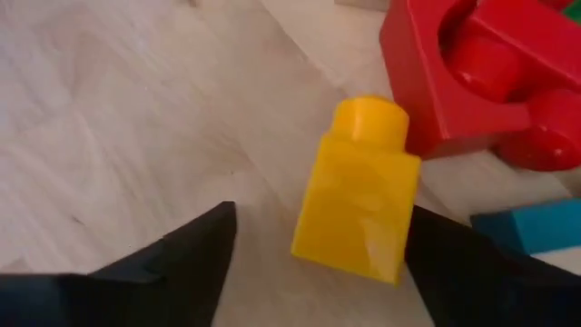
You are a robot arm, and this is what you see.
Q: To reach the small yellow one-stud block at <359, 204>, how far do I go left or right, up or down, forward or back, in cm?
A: Right by 0.9 cm; up by 1.6 cm; back by 2.1 cm.
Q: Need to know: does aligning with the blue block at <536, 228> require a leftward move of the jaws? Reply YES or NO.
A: NO.
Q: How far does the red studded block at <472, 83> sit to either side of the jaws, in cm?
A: Right by 4.7 cm.
